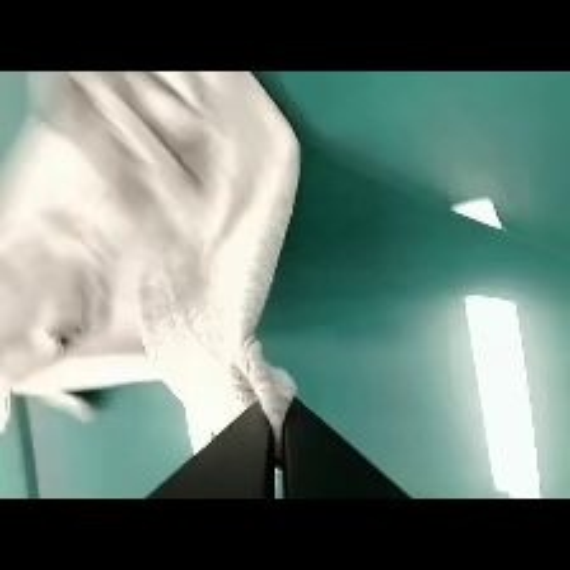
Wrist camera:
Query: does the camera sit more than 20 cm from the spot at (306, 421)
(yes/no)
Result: No.
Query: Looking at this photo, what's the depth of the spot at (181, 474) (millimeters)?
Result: Its depth is about 114 mm.
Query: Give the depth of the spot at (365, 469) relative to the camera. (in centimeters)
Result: 11.6 cm.
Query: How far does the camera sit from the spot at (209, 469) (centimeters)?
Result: The depth is 11.6 cm.
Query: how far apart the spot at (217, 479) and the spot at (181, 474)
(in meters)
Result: Just about 0.008 m.
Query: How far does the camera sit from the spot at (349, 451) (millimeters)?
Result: That's 123 mm.
